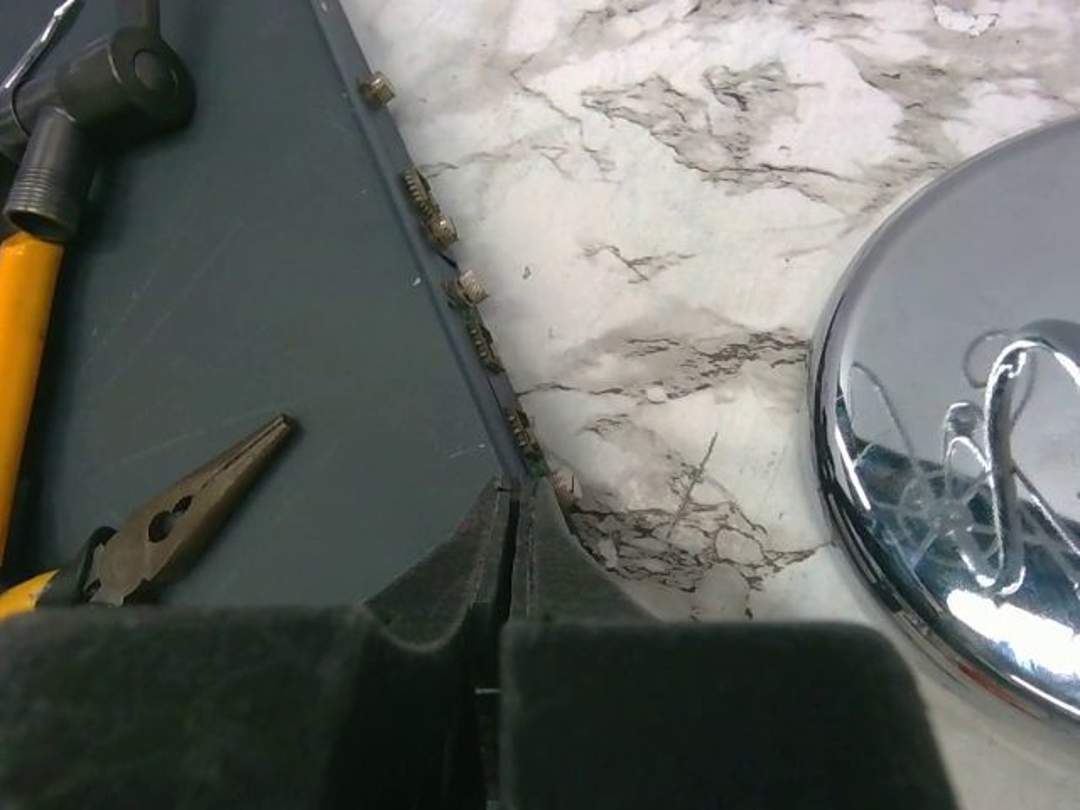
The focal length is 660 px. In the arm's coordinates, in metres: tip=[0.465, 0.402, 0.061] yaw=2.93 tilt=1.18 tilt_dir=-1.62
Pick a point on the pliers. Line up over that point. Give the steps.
Pliers: at (169, 515)
Going straight down, the gripper lands at: (586, 516)
Gap right in the picture ≈ -0.099 m
Gap up in the picture ≈ 0.001 m
Picture right, in the arm's axes = (cos(yaw), sin(yaw)) = (cos(2.93), sin(2.93)) = (-0.978, 0.210)
Picture up, in the arm's axes = (-sin(yaw), cos(yaw)) = (-0.210, -0.978)
Move = gap right × picture right + gap up × picture up = -0.099 × (-0.978, 0.210) + 0.001 × (-0.210, -0.978) = (0.097, -0.022) m
Target = tip + move = (0.465, 0.402) + (0.097, -0.022) = (0.562, 0.380) m
Length of the move = √(0.097² + (-0.022)²) = 0.099 m
Already lined up (within 0.02 m)? 0.099 ≥ 0.02, so no
